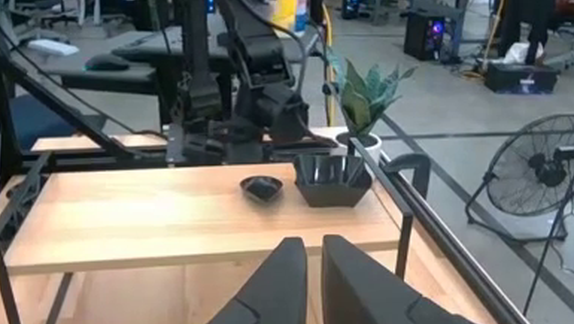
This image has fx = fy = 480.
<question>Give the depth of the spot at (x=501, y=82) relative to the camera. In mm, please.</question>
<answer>Relative to the camera, the spot at (x=501, y=82) sits at a depth of 4122 mm.</answer>
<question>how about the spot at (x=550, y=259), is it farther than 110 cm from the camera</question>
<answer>yes</answer>
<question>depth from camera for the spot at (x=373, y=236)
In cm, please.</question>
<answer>From the lens, the spot at (x=373, y=236) is about 51.2 cm away.</answer>
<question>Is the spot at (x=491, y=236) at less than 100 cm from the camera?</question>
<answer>no</answer>
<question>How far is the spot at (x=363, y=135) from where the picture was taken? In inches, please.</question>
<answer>The spot at (x=363, y=135) is at a depth of 35.0 in.</answer>
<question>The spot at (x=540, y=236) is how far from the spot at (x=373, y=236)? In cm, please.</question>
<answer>Between the spot at (x=373, y=236) and the spot at (x=540, y=236), the distance is 204.2 cm.</answer>
